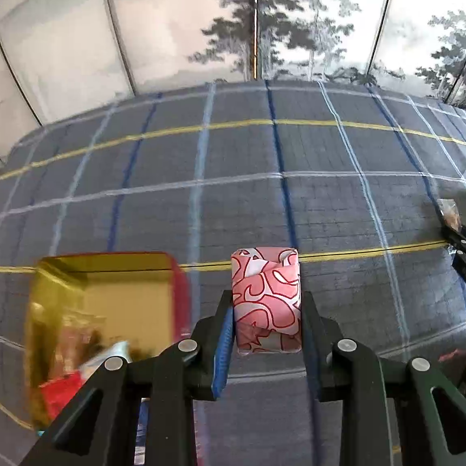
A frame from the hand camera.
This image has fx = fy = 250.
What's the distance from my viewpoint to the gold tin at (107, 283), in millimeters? 225 mm
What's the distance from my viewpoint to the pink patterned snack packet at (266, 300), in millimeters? 104 mm
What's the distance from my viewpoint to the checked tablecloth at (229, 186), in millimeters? 289 mm
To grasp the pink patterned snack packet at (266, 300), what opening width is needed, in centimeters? 2.9 cm
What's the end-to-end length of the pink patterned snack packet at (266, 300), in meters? 0.048 m
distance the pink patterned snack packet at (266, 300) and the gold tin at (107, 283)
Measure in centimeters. 21.2 cm
